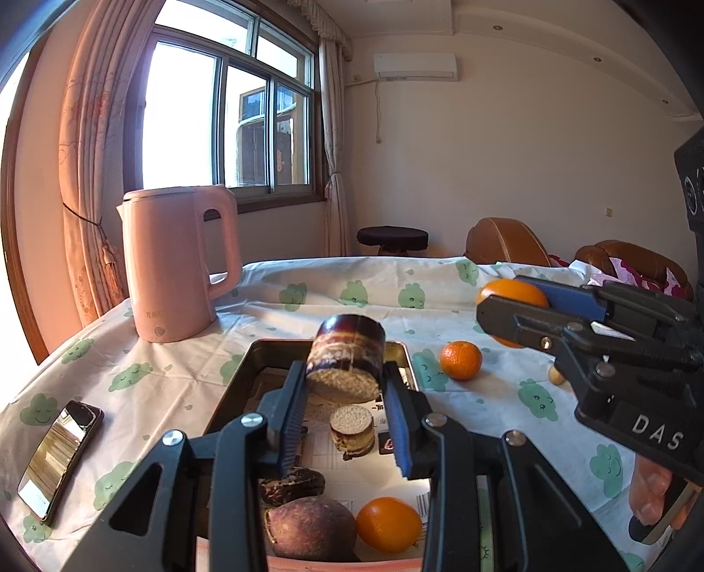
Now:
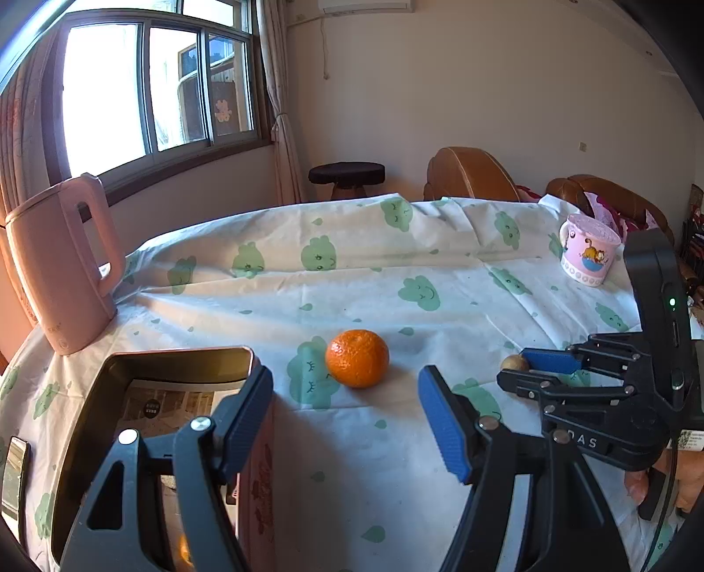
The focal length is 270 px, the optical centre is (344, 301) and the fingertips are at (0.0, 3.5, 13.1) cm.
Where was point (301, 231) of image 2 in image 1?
[398, 277]
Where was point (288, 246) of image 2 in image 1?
[388, 288]
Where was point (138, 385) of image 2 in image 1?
[272, 372]
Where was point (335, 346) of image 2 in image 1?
[447, 350]
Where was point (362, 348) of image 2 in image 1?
[469, 350]
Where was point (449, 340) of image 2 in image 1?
[512, 356]
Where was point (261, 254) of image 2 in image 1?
[366, 291]
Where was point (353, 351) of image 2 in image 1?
[462, 352]
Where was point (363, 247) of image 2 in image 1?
[444, 294]
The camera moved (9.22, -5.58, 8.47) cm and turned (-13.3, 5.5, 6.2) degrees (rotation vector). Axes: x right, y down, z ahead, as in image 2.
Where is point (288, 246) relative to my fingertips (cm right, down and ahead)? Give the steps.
Match in image 1: (388, 288)
Lens distortion: small
Corrected for the turn = (388, 288) rotated by (13.3, -5.5, -6.2) degrees = (358, 220)
Disparity in x = 358 − 288 = 70 px
Pixels from centre = 358 − 344 = 14 px
Depth = (focal length × move right − pixels from centre × move ahead) / disparity = (270 × 9.22 − 14 × 8.47) / 70 = (2489.4 − 118.58) / 70 = 2370.82 / 70 = 33.9 cm
Right of the camera ≈ -7.2 cm
Down from the camera ≈ -7.1 cm
From the fingertips = (right, down, depth) − fingertips = (-7.2, -7.1, 33.9) − (0.0, 3.5, 13.1) = (-7.2, -10.6, 20.8) cm
Is that point where the fingertips would close? no
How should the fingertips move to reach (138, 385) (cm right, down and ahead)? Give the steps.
Match in image 1: (272, 372)
Lens distortion: too large to triangulate
Depth by eye ≈ 18.3 cm
Right of the camera ≈ -18.7 cm
Down from the camera ≈ 7.7 cm
From the fingertips = (right, down, depth) − fingertips = (-18.7, 7.7, 18.3) − (0.0, 3.5, 13.1) = (-18.7, 4.2, 5.2) cm
Is that point where the fingertips would close? no
